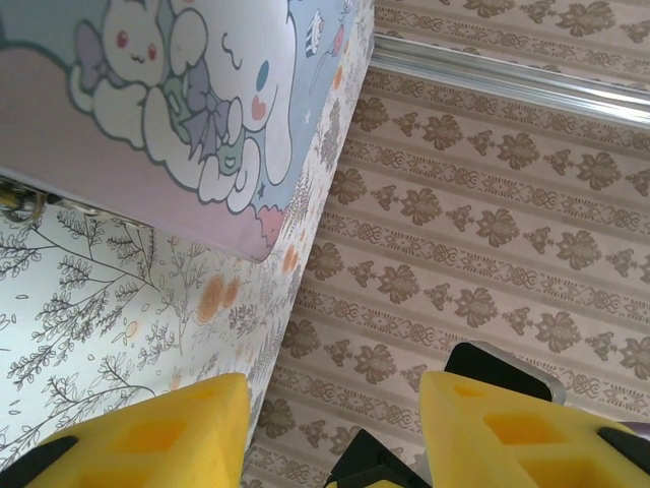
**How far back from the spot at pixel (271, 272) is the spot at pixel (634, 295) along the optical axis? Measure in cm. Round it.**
18 cm.

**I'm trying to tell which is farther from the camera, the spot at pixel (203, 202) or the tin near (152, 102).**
The spot at pixel (203, 202).

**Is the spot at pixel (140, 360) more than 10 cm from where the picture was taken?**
Yes.

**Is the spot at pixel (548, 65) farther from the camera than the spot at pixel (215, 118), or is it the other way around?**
The spot at pixel (548, 65).

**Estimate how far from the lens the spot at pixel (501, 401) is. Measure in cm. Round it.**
7 cm.

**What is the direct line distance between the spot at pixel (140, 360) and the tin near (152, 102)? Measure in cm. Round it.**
21 cm.

